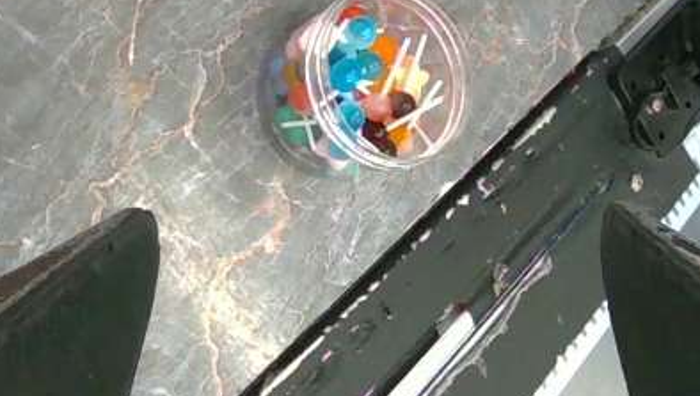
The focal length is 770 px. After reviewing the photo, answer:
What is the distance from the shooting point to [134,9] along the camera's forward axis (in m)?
0.34

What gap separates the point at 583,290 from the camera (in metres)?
0.46

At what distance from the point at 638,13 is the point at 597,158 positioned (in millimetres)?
120

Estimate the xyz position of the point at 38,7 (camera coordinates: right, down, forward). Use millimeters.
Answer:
(-131, -80, 322)

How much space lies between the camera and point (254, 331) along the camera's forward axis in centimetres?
36.0

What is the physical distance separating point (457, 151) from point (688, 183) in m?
0.20

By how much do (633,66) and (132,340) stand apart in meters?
0.44

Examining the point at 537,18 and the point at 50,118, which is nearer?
the point at 50,118

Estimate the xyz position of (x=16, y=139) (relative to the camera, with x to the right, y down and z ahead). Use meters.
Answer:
(-0.134, -0.024, 0.315)

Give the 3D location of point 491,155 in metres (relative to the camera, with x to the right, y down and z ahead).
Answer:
(0.083, -0.026, 0.448)

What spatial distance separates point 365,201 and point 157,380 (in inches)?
5.14

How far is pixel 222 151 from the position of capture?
0.36m

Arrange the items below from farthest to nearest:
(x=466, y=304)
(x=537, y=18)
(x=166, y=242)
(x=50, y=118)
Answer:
(x=537, y=18)
(x=466, y=304)
(x=166, y=242)
(x=50, y=118)

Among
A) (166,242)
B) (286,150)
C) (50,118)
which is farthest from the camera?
(286,150)

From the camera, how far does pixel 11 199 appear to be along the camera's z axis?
31.3 centimetres

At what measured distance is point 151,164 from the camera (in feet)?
1.12

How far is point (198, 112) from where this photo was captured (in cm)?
35.4

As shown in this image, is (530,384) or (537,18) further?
(537,18)

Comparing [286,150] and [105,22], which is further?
[286,150]

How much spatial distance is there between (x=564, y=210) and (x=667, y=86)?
0.13 meters

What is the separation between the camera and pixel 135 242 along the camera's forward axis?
0.14 meters

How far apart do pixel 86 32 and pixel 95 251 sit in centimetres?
23.7

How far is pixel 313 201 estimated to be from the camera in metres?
0.38
